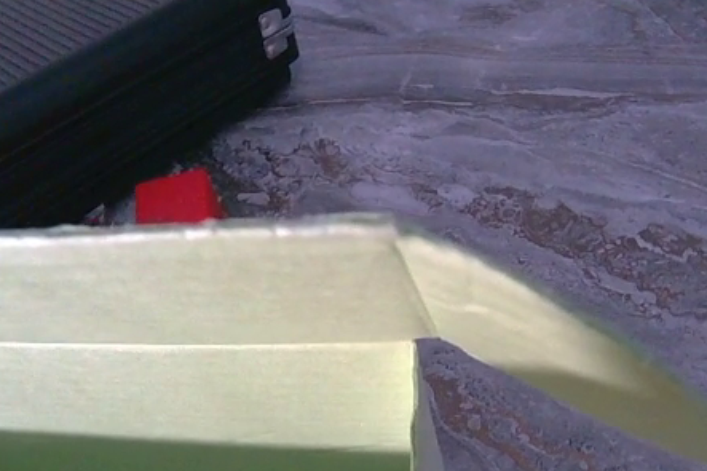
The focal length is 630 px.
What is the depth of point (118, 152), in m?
0.275
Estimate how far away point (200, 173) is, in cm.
25.7
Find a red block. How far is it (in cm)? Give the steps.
Position in the image: (182, 197)
Opposite edges: (137, 208), (215, 192)
Apparent size = sqrt((215 - 137)^2 + (208 - 192)^2) = 80 px
Actual size: about 3.1 cm
Distance from the camera = focal length * actual size / apparent size = 630 * 3.1 / 80 = 24.4 cm
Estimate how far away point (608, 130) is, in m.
0.299
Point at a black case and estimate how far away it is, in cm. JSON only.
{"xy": [61, 67], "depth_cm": 24.8}
